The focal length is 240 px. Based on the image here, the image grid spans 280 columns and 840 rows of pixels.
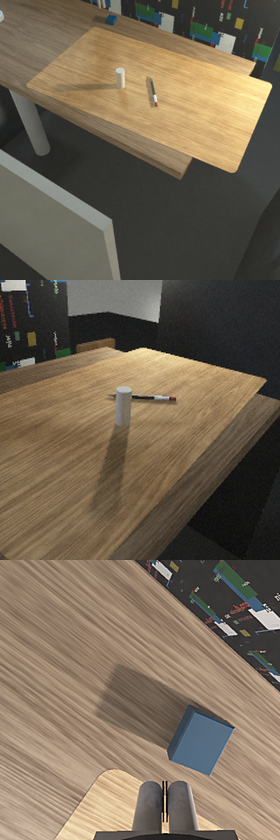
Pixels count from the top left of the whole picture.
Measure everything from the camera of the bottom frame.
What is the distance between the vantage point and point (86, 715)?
0.19 m

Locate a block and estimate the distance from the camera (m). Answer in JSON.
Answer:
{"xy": [199, 740], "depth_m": 0.172}

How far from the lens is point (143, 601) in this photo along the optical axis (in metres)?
0.17

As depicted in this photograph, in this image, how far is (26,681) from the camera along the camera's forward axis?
0.18 metres

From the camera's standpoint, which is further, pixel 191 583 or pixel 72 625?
pixel 191 583

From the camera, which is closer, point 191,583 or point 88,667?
point 88,667

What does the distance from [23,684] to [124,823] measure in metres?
0.14

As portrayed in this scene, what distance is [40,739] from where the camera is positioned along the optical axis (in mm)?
193

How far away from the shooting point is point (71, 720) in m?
0.19

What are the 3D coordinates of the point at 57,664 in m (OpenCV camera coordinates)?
(-0.059, -0.026, 0.181)

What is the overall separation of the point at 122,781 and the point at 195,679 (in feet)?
0.33

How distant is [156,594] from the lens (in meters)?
0.17

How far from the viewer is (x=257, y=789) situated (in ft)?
0.66

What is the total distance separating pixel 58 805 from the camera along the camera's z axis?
0.20 m

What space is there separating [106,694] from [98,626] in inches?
1.94

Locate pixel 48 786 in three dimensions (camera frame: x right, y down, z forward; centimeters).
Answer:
(-7.2, 6.8, 20.1)
